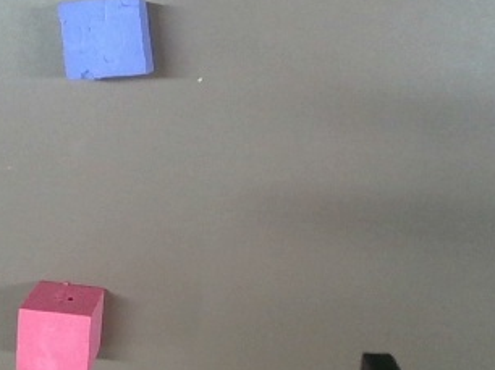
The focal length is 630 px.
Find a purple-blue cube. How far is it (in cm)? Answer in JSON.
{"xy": [107, 42], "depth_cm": 47.3}
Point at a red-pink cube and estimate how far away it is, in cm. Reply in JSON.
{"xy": [60, 314], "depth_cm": 51.1}
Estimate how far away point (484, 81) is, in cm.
53.5
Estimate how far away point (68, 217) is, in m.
0.557
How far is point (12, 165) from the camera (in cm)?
54.9
